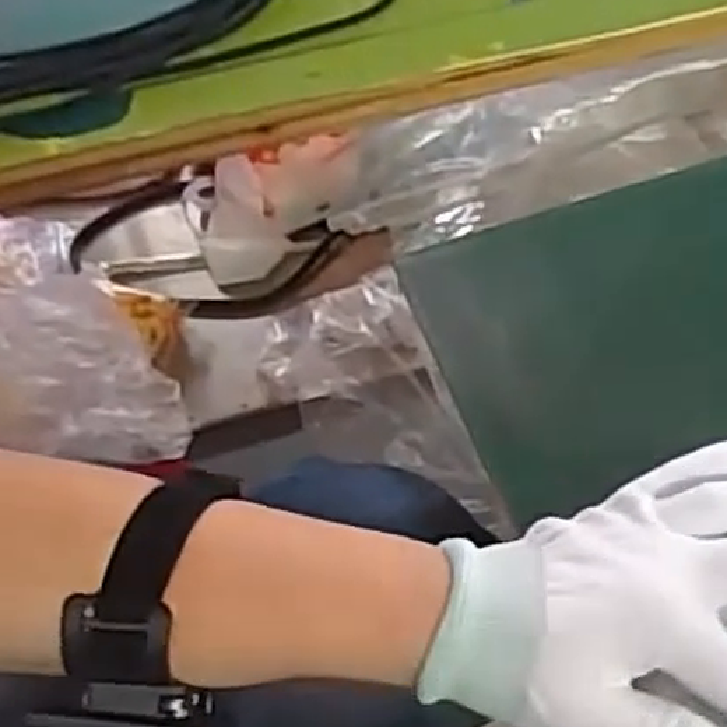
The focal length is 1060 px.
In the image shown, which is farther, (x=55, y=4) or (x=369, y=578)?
(x=55, y=4)

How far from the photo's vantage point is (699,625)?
13.28 inches

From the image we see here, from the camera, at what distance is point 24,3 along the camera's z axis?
0.655m

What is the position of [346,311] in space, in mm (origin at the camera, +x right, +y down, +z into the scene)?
(-12, -40, 909)

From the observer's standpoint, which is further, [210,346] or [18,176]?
[210,346]

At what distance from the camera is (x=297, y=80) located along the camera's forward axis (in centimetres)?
55.7

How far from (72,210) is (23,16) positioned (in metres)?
0.372

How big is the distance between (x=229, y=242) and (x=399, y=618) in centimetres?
65.2

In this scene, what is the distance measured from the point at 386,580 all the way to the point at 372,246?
623mm

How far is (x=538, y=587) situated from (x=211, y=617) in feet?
0.370

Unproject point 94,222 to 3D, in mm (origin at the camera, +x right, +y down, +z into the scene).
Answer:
(-232, -117, 1022)

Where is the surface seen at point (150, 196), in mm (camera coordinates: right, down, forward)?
(-186, -144, 1035)

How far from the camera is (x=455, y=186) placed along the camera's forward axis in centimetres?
65.7

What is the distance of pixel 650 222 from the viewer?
50.4 centimetres

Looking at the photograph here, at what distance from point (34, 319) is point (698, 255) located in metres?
0.507

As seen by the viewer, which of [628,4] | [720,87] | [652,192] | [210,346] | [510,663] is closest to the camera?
[510,663]

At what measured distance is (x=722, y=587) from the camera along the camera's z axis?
1.127 ft

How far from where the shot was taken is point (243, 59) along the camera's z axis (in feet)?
1.866

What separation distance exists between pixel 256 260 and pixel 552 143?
38.2 cm

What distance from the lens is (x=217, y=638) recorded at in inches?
14.49

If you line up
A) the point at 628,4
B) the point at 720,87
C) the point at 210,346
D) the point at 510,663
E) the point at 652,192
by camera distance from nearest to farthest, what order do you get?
1. the point at 510,663
2. the point at 652,192
3. the point at 628,4
4. the point at 720,87
5. the point at 210,346

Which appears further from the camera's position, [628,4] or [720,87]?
[720,87]

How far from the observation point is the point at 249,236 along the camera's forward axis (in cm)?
97.1
